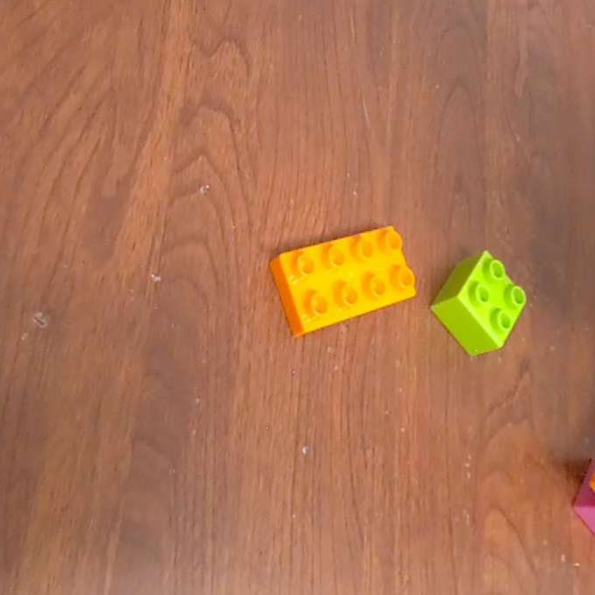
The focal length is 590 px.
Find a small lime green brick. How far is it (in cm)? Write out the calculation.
Pixel: (478, 303)
Edge pixels: (453, 270), (508, 335)
Size in pixels = sqrt((508 - 453)^2 + (335 - 270)^2) = 85 px
Real size: about 3.8 cm
Depth = focal length * real size / size in pixels = 590 * 3.8 / 85 = 26.4 cm
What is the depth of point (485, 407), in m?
0.28
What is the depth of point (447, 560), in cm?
25.8
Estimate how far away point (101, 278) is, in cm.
21.9
